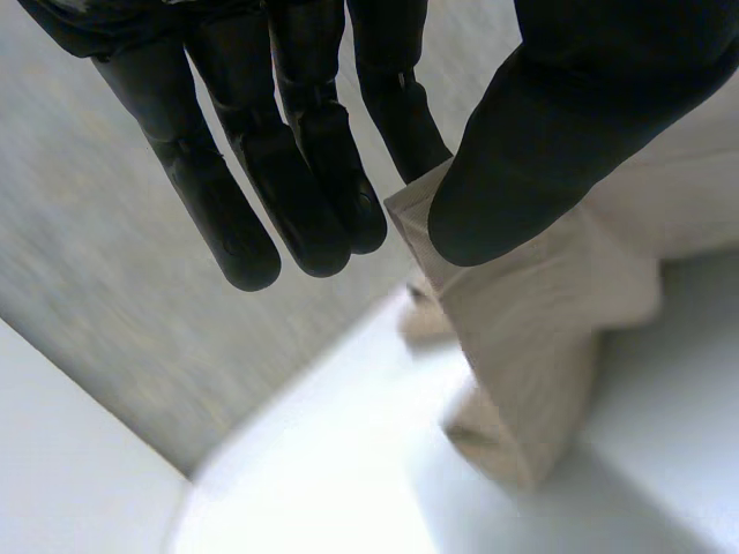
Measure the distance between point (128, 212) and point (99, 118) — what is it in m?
0.123

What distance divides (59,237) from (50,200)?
0.048 m

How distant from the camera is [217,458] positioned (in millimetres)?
643

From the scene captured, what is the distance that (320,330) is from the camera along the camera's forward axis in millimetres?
678

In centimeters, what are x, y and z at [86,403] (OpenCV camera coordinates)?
(-38.0, 16.4, 60.0)

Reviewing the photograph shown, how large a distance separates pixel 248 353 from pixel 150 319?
143 mm

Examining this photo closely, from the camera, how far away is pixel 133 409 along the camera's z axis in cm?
64.6

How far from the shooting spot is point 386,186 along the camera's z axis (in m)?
0.662

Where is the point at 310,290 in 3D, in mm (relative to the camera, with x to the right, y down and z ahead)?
(-89, 14, 665)

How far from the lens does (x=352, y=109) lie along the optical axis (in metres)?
0.634

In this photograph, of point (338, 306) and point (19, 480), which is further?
point (338, 306)

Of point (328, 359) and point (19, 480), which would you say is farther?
point (328, 359)

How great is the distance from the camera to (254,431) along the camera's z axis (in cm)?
62.8

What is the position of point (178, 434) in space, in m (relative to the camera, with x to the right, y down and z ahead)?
(-0.284, 0.227, 0.665)

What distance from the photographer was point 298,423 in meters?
0.551

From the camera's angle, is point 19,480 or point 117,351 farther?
point 117,351

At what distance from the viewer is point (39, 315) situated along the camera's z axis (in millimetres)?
602

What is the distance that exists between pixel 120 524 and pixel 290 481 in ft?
0.707

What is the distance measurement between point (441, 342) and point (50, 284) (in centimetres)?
52.1

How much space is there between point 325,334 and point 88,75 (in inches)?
18.11

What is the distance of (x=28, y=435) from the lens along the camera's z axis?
48.7cm
